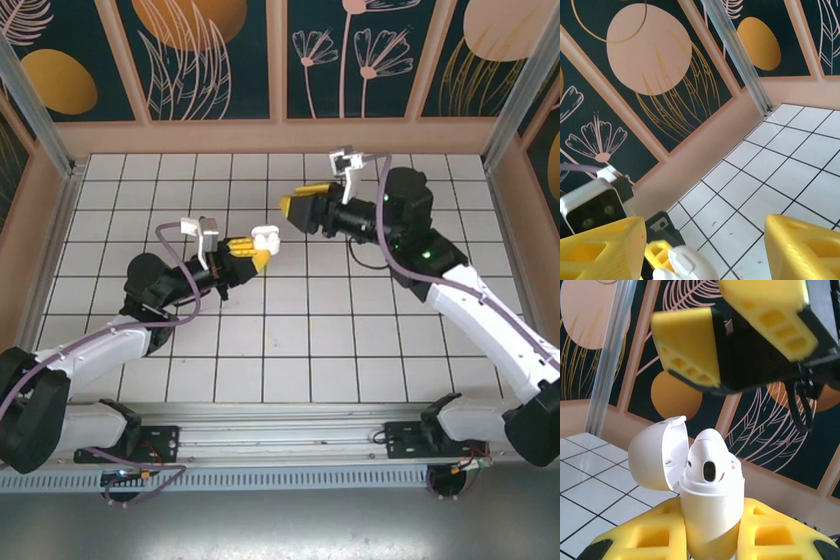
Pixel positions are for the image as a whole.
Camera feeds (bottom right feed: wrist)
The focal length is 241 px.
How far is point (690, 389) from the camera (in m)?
0.757
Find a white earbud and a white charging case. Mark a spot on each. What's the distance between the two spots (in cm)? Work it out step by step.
White earbud: pixel (709, 459), depth ≈ 7.1 cm
White charging case: pixel (709, 522), depth ≈ 7.1 cm
Difference in the image plane ≈ 1.9 cm
Depth difference = 7.1 - 7.1 = 0.0 cm
Distance = √(difference in the image plane² + depth difference²) = √(1.9² + 0.0²) = 1.9 cm
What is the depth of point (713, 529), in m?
0.071
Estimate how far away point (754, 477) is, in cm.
74.9
